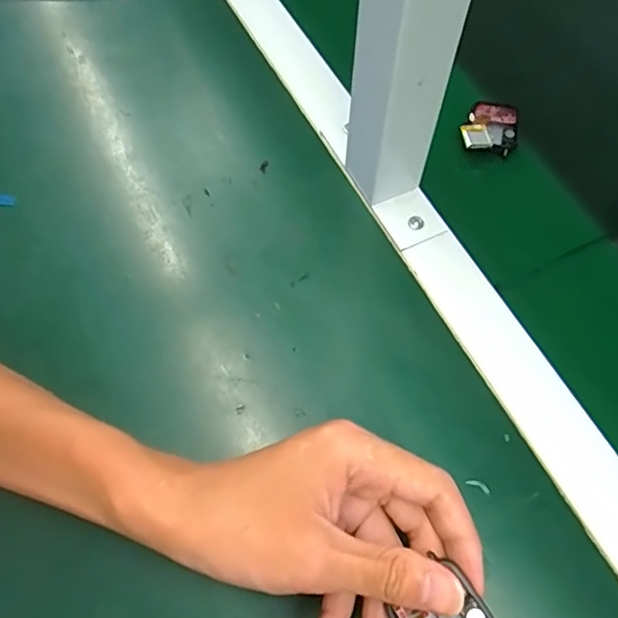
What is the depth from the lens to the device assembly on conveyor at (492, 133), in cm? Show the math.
Opposite edges: (459, 129), (517, 129)
Real size across the line of sight ≈ 4.4 cm
Size in the image = 517 - 459 = 58 px
Focal length ≈ 550 px
Depth = focal length · real size / size in the image = 550 · 4.4 / 58 = 41.7 cm
